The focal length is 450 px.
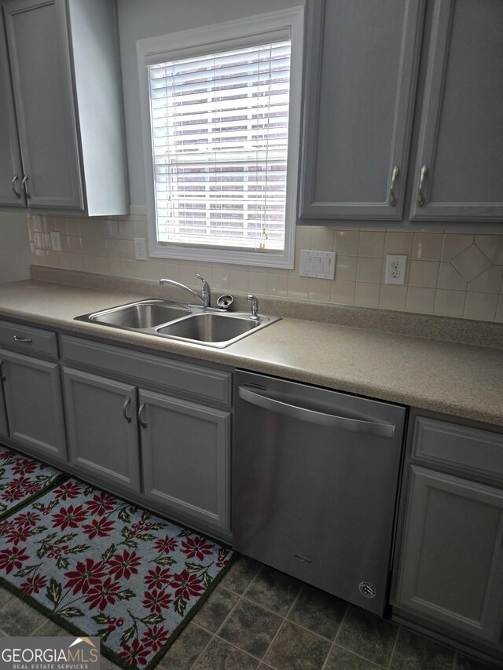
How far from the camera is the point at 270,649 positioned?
1.52 metres

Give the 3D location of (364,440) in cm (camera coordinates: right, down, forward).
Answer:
(36, 34, 144)

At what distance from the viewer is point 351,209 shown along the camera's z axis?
1620 millimetres

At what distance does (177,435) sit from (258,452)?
41cm

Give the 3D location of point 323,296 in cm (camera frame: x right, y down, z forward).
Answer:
(33, -18, 209)

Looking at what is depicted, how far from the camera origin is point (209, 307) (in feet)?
7.68

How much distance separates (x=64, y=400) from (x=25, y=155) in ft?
4.39

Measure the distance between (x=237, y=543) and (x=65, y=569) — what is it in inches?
27.7

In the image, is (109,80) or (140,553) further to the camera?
(109,80)

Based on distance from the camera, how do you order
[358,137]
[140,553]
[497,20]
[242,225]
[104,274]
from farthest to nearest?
[104,274]
[242,225]
[140,553]
[358,137]
[497,20]

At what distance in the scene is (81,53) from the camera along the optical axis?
7.08 feet

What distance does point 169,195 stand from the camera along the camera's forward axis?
2443 mm

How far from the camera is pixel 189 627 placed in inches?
62.5

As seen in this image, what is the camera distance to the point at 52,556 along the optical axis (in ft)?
6.20

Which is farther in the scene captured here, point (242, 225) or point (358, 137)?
point (242, 225)

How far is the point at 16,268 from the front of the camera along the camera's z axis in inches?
119

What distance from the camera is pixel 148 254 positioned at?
8.41 ft

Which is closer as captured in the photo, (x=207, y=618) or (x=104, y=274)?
(x=207, y=618)

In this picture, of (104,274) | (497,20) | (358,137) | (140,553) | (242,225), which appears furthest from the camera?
(104,274)

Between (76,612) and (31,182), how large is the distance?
2092mm

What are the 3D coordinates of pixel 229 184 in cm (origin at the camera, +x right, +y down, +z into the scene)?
(-11, -75, 225)

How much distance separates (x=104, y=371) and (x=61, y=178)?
1070mm

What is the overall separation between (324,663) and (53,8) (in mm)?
2915
